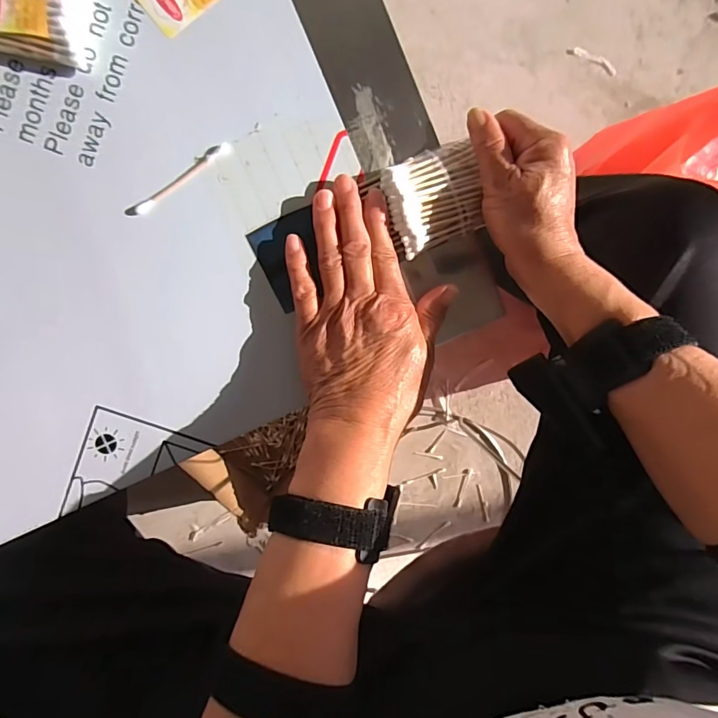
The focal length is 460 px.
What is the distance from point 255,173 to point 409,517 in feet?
2.203

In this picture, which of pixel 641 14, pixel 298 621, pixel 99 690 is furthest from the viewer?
pixel 641 14

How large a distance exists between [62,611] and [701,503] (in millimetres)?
428

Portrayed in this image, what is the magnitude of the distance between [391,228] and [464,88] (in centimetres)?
59.5

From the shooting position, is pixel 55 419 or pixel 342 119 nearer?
pixel 342 119

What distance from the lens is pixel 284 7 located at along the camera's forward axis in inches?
11.62

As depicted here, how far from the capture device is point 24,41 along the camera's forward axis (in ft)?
0.887

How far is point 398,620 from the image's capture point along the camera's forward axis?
0.347 metres

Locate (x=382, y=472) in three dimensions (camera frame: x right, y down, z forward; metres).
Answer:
(0.014, 0.068, 0.275)

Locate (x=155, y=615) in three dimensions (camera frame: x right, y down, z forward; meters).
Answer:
(-0.168, 0.211, 0.382)

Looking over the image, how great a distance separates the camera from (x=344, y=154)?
31.1 cm

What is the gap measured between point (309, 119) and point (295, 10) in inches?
2.68

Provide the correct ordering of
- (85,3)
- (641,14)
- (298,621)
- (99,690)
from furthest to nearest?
1. (641,14)
2. (99,690)
3. (85,3)
4. (298,621)

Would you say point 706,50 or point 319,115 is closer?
point 319,115

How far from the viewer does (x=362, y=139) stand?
31.0cm

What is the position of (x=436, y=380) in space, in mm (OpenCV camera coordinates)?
(136, 38, 800)

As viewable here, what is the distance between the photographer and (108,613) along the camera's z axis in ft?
1.201

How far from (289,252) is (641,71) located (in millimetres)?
828

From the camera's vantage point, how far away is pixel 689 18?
770 millimetres

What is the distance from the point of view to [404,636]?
0.336 meters

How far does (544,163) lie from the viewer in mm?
284

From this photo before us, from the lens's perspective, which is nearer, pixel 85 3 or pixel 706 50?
pixel 85 3

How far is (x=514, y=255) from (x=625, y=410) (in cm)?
11.4
